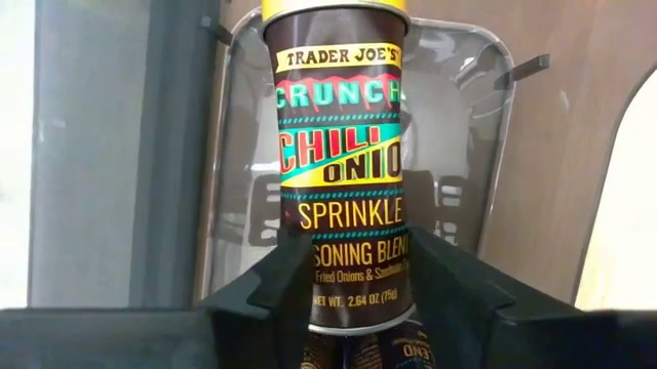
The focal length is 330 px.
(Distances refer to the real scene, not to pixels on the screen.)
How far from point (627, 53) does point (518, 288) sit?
11.3 centimetres

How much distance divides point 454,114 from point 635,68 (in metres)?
0.066

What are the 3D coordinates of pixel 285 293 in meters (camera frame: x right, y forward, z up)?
(-0.009, 0.063, -0.020)

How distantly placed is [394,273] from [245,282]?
0.150ft

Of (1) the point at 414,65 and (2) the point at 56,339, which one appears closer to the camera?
(2) the point at 56,339

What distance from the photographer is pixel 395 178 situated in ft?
0.311

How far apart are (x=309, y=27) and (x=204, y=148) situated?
0.229 feet

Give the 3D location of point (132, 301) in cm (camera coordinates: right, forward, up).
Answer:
(-8.6, 14.4, -5.0)

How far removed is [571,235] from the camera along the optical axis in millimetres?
129

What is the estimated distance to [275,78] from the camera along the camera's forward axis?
9.6 cm

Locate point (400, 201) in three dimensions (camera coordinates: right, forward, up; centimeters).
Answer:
(2.0, 9.8, -0.4)

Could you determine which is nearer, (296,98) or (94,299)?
(296,98)

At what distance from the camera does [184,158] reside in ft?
0.434

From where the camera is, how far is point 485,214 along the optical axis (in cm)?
13.1

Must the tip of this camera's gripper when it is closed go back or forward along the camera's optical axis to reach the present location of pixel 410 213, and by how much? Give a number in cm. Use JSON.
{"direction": "forward", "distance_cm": 2.3}

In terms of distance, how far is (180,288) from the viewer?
14.1cm

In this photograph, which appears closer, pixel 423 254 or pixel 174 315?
pixel 174 315

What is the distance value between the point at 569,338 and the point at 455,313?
3.2 cm

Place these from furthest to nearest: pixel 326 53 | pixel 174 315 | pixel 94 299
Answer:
pixel 94 299 → pixel 326 53 → pixel 174 315

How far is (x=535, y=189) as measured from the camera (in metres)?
0.127

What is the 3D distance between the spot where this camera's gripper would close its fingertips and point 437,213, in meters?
0.040

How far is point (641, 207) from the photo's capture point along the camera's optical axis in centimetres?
12.6

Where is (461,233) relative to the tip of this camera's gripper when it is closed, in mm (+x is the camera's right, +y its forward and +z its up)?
(42, 22, 1)

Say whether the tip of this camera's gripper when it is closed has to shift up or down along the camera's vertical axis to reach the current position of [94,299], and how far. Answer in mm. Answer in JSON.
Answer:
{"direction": "down", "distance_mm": 30}

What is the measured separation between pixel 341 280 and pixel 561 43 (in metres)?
0.116

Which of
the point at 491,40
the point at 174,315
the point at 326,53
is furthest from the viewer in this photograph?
the point at 491,40

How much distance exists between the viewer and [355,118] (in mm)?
89
